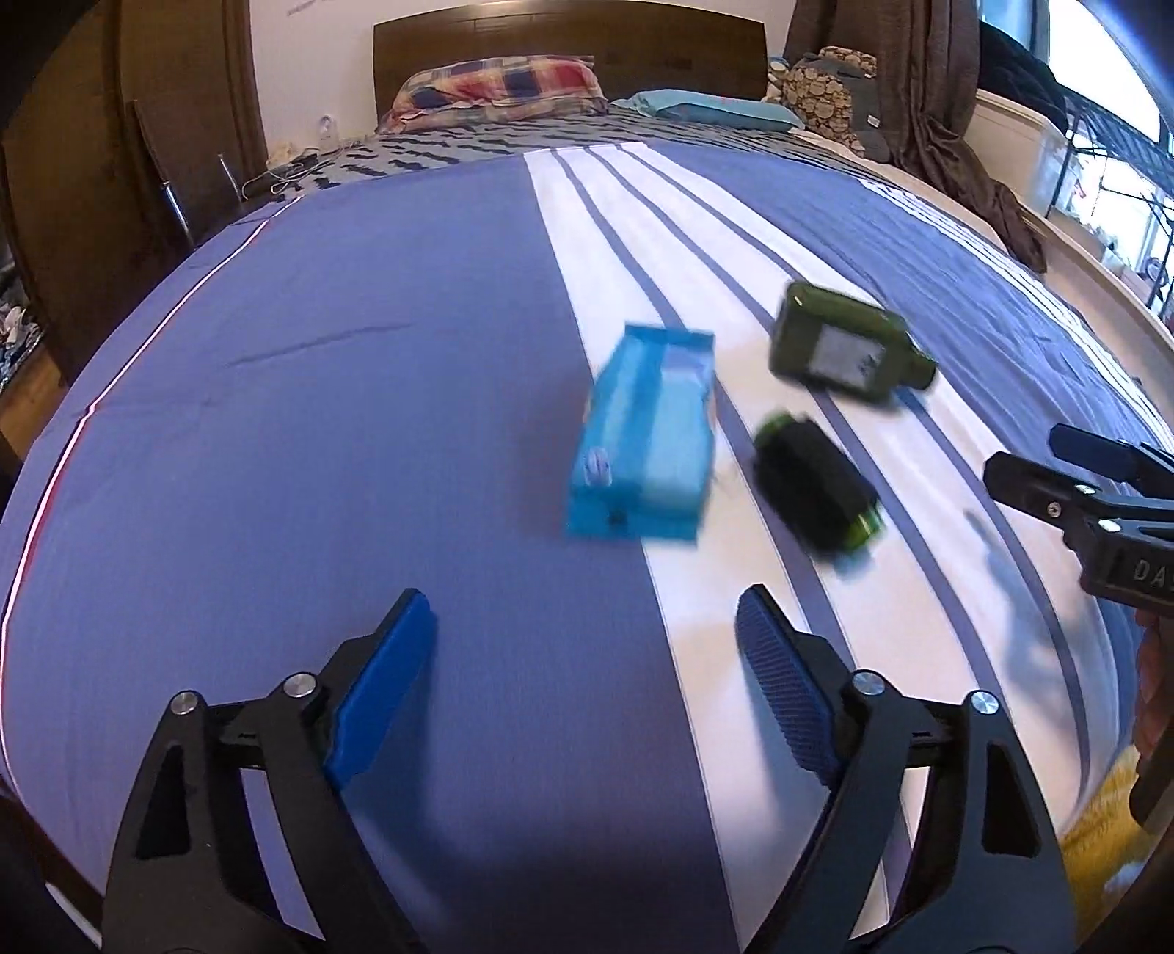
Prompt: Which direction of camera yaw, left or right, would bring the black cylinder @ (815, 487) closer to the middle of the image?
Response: Right

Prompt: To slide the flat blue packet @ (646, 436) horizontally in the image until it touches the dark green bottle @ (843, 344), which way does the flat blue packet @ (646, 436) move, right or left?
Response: Right

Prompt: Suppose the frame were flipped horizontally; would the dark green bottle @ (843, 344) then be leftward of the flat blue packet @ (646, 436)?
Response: Yes

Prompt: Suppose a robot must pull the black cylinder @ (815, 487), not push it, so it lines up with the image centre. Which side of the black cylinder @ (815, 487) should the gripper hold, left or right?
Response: Left

